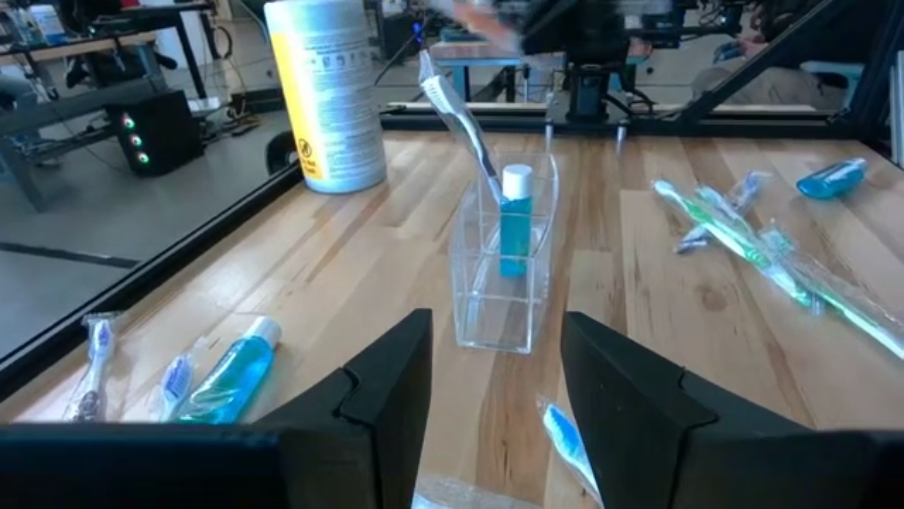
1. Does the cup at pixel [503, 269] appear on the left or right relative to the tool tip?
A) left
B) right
B
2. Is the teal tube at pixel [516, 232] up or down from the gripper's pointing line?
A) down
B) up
A
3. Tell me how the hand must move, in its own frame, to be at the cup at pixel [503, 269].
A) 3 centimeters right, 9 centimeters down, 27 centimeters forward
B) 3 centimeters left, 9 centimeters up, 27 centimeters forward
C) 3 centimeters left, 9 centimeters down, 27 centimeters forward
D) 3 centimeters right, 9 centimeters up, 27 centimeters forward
A
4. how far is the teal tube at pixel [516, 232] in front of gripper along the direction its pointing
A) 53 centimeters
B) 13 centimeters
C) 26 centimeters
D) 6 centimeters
C
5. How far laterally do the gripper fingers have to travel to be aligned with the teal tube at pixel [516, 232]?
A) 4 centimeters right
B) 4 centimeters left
A
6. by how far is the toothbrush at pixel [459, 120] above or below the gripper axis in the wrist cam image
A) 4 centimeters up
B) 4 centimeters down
A
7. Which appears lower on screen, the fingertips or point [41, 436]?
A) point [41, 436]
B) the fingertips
A
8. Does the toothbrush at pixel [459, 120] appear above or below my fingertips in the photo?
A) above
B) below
A
